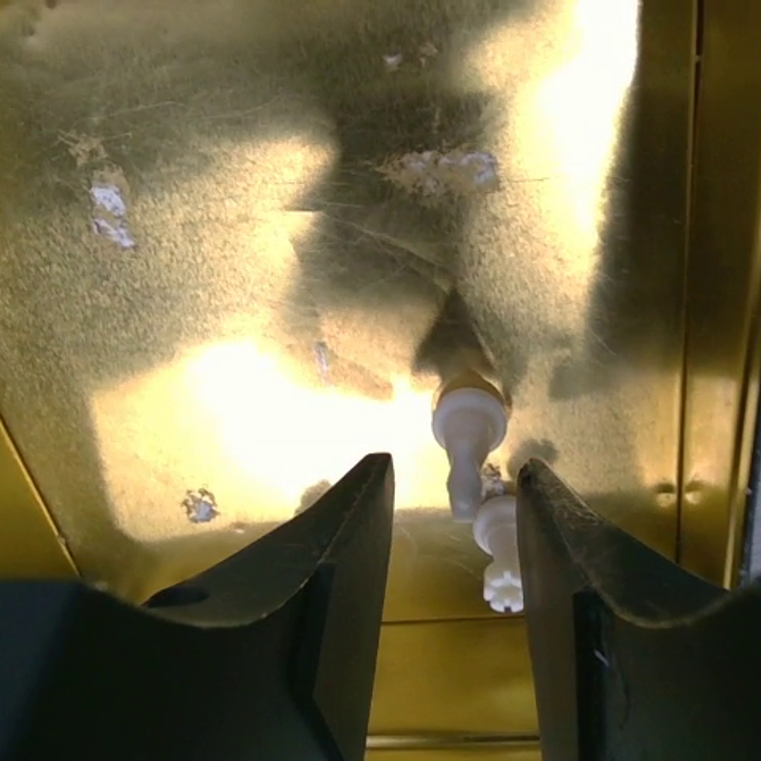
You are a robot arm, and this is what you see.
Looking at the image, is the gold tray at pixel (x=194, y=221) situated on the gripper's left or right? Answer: Relative to the gripper, the gold tray is on the left.
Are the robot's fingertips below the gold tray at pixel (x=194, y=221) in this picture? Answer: Yes.
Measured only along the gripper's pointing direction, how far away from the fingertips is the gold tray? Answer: The axial distance from the jaws to the gold tray is 3.9cm.
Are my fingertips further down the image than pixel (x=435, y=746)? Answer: No.
